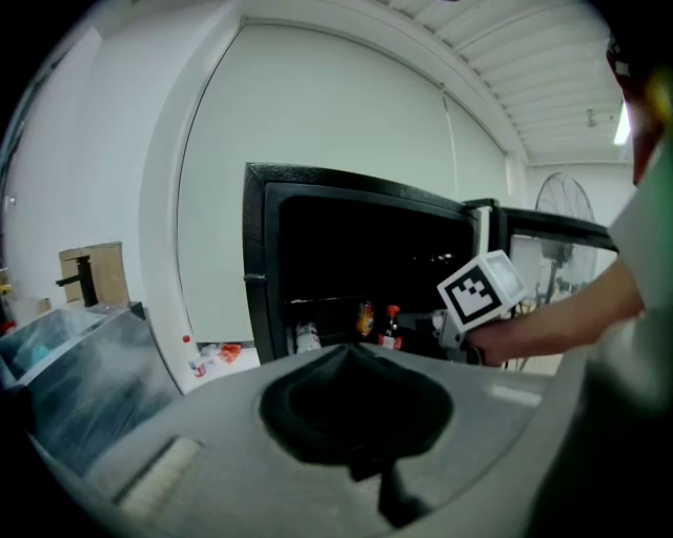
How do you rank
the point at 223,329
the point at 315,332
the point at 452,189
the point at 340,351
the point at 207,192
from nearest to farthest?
the point at 340,351
the point at 315,332
the point at 207,192
the point at 223,329
the point at 452,189

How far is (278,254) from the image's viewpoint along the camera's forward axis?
0.146 meters

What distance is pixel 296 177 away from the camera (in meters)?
0.139

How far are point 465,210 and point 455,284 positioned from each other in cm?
16.2

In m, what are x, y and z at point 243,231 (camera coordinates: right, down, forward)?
(-0.093, -0.033, 0.134)

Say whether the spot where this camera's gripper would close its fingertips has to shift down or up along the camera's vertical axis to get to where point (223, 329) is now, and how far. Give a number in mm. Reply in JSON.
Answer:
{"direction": "down", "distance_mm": 258}

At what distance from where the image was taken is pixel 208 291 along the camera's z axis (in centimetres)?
59.1

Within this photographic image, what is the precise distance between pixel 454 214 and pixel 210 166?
34.22 inches

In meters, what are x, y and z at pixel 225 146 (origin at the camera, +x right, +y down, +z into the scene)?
(-0.511, -0.525, 0.499)

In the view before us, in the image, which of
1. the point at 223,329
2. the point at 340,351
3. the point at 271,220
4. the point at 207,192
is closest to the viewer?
the point at 340,351

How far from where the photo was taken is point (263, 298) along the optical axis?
0.482 ft

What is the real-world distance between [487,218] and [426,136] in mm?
1045

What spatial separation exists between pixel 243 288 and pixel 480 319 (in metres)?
0.789

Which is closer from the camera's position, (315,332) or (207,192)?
(315,332)

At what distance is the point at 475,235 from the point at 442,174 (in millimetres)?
1001

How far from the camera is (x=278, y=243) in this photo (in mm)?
144

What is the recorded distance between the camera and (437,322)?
0.184 meters

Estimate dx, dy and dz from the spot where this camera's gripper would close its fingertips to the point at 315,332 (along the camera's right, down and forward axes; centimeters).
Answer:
(-8.3, 13.3, 31.4)

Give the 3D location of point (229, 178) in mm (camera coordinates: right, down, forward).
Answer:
(-479, -377, 539)

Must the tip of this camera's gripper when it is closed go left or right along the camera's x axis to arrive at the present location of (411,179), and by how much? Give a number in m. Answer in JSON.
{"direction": "right", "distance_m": 0.402}

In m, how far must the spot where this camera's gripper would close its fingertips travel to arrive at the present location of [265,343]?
0.107

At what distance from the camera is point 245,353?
70.6 cm

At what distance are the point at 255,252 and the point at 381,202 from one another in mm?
144

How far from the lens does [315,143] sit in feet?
2.050

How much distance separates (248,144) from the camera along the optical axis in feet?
1.745

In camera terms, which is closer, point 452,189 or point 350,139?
point 350,139

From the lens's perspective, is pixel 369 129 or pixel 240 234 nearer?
pixel 240 234
